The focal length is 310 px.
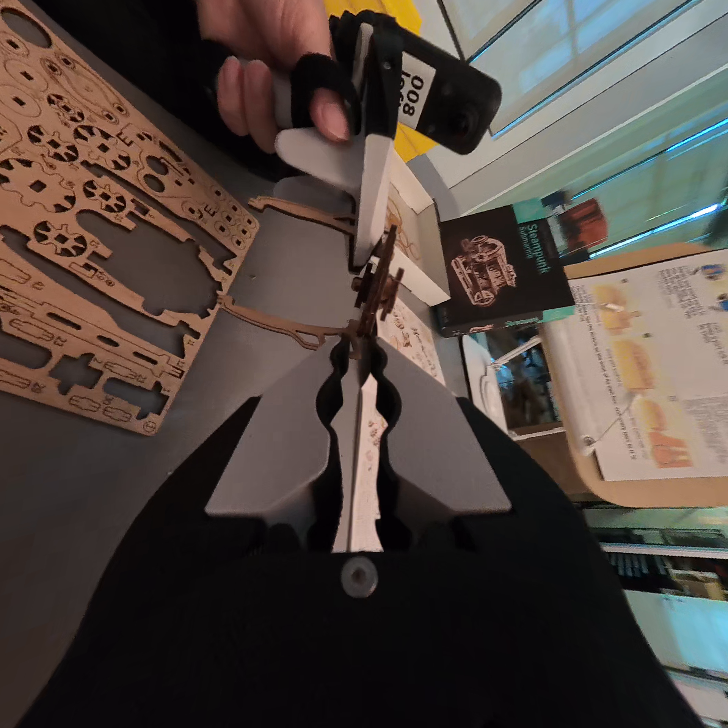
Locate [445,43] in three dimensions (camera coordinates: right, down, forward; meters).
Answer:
(0.590, -2.325, 2.215)

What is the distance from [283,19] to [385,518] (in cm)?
32.0

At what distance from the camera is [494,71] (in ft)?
8.055

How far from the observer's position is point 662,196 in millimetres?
3791

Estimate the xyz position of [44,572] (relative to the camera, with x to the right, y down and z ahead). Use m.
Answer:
(-0.111, 0.072, 0.106)

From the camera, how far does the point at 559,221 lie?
3.440 m

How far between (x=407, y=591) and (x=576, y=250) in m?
4.452

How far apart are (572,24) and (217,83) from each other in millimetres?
3511

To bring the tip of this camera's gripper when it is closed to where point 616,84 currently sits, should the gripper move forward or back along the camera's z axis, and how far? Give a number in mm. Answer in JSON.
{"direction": "forward", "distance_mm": 2376}

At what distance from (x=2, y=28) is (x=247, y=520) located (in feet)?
0.781

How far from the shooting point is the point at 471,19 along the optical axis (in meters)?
2.161

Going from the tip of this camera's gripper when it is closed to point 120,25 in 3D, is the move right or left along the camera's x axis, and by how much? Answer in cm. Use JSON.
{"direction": "left", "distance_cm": 13.1}

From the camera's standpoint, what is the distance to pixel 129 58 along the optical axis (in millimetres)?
172

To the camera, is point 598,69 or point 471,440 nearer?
point 471,440

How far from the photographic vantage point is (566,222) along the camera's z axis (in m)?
3.437

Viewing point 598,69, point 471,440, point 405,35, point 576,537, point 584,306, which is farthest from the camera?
point 598,69

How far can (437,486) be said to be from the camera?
0.225 ft

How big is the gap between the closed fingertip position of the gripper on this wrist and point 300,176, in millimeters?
113

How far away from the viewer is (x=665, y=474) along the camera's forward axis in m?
0.362

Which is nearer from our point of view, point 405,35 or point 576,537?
point 576,537

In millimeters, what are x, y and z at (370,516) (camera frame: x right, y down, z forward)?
(5, 120, 239)

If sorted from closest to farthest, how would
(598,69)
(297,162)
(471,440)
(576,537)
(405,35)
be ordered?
(576,537) → (471,440) → (297,162) → (405,35) → (598,69)

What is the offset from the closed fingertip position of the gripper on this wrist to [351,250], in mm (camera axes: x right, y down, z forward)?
(-5, -49, 13)

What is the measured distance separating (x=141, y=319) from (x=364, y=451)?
17.8 centimetres

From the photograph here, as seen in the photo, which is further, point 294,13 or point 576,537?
point 294,13

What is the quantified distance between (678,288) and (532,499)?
54.1cm

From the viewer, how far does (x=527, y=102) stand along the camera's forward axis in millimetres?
2692
